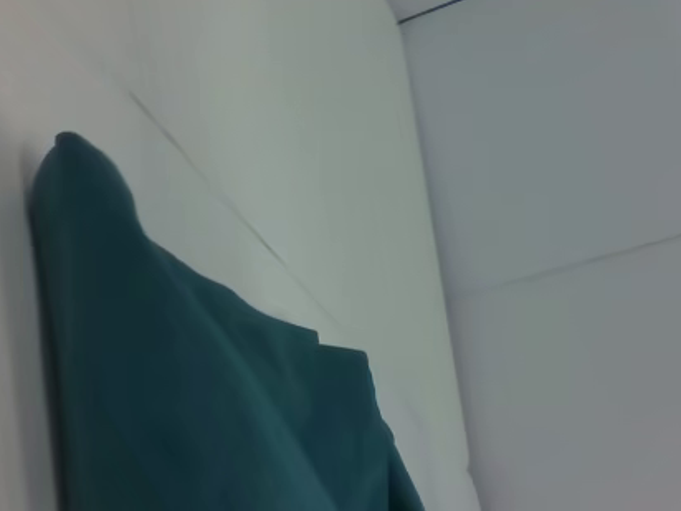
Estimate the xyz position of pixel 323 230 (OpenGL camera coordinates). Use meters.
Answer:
(-0.012, 0.017, -0.698)

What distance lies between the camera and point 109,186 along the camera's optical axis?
0.35 meters

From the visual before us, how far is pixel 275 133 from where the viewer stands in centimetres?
65.8

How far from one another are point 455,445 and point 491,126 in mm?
396

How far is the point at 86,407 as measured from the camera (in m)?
0.33

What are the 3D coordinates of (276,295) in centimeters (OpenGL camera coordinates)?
(-3.6, -2.3, -57.2)

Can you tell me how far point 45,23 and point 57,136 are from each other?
0.07 m

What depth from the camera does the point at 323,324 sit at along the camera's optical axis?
0.63 meters

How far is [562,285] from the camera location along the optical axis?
100.8cm

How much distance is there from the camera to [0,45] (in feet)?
1.21

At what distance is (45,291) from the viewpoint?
1.143ft

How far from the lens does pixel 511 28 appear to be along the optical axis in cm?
118.1

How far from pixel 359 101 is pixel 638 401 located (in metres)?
0.37

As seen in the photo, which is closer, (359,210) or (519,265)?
(359,210)

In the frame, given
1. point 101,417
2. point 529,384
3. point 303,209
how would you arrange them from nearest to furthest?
point 101,417 → point 303,209 → point 529,384

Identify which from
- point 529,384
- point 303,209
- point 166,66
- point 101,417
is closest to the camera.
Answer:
point 101,417

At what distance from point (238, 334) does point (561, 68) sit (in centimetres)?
76.0

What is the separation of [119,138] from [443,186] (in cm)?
71.8

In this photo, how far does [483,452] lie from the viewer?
95.1cm

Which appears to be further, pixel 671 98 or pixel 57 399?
pixel 671 98

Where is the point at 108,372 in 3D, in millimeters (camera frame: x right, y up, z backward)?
(-77, -39, -329)

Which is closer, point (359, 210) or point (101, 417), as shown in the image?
point (101, 417)

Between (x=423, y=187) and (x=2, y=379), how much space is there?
2.760 ft
